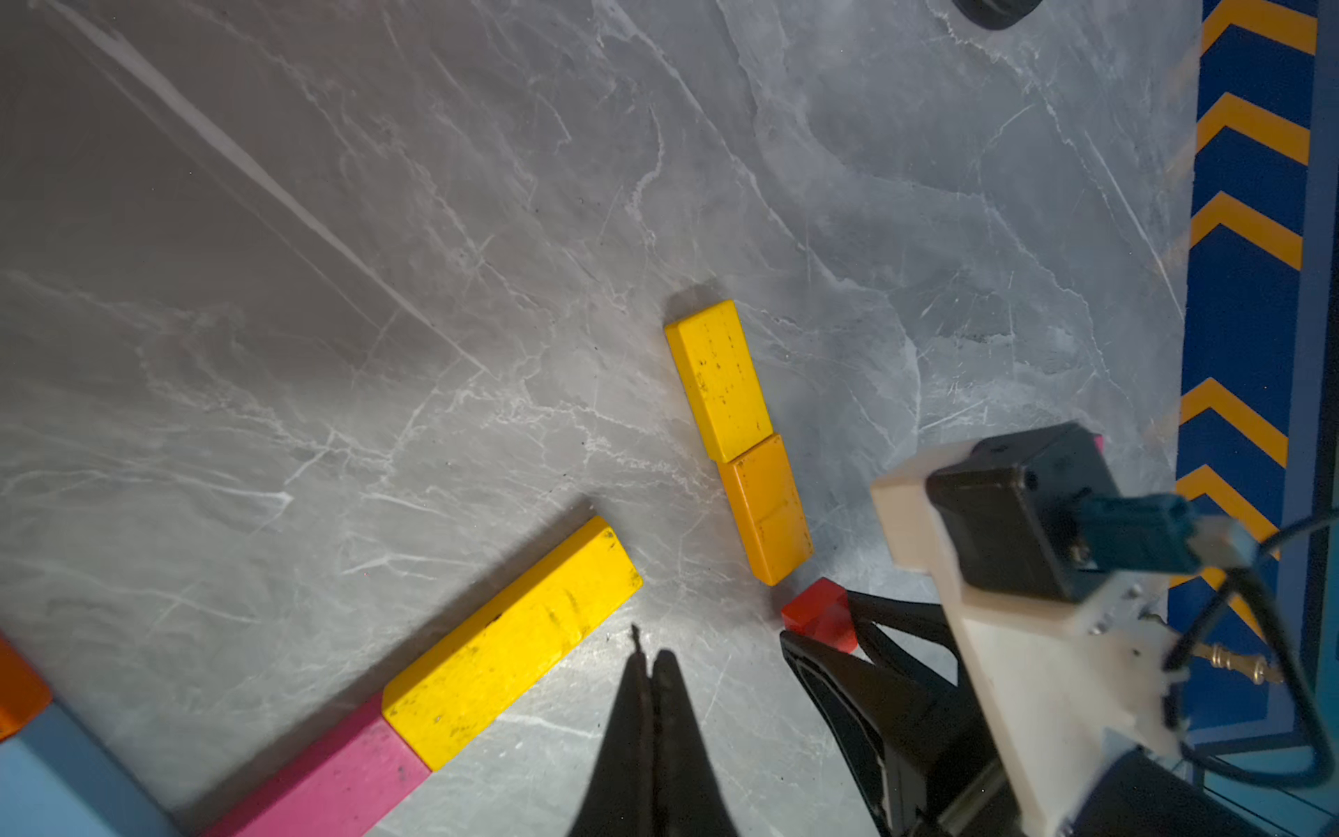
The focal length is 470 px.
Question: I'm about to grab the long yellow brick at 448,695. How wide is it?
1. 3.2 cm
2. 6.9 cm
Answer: 1

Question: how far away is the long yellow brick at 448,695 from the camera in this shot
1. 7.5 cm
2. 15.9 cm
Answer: 2

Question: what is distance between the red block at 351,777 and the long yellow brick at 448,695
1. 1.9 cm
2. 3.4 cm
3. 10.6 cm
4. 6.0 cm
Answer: 2

